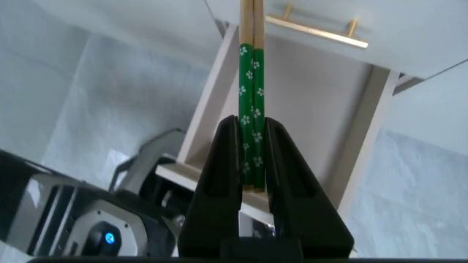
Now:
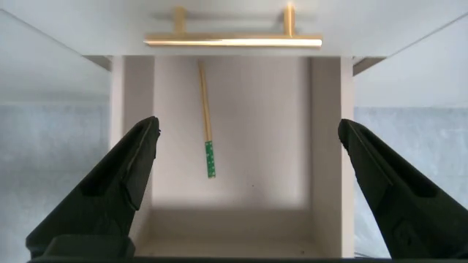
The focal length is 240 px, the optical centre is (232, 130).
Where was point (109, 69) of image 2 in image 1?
[223, 34]
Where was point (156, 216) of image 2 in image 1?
[212, 149]
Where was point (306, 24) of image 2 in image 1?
[363, 33]
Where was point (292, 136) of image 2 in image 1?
[333, 126]
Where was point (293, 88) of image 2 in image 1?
[347, 89]
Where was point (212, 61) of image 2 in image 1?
[291, 51]
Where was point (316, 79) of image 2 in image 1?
[368, 86]
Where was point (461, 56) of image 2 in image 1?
out of view
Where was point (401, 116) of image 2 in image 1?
[448, 158]
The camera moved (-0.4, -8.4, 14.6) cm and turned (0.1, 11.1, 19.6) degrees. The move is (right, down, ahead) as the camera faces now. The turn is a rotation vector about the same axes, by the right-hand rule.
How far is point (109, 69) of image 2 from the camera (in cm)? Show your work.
Match in image 1: (223, 34)
Lens distortion: small
With the camera's turn undone = (223, 34) rotated by (-0.1, -11.1, -19.6) degrees = (143, 48)
Parallax in x = 143 − 109 = 34 px
Pixels from centre = 143 − 232 = -89 px
Depth = (focal length × move right − pixels from centre × move ahead) / parallax = (240 × (-0.4) − (-89) × 14.6) / 34 = (-96 − (-1299.4)) / 34 = 1203.4 / 34 = 35.4 cm
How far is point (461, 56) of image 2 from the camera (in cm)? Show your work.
Match in image 1: out of view, so can't triangulate
Depth by eye ≈ 28.6 cm
